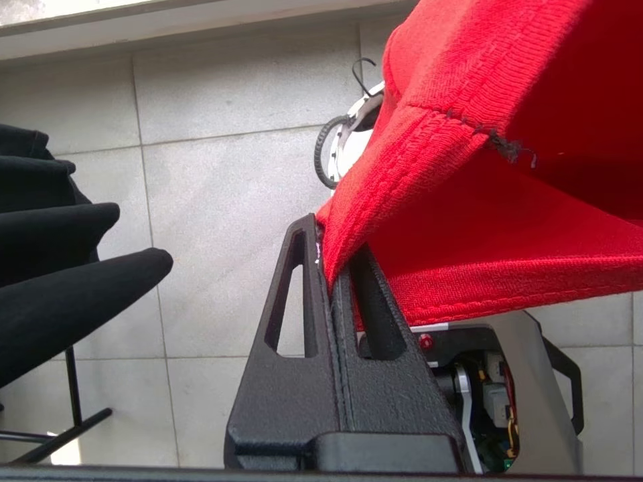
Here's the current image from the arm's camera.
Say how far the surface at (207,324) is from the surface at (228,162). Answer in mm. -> 471 millimeters
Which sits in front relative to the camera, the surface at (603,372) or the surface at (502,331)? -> the surface at (502,331)
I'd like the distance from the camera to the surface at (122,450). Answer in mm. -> 1305 millimeters
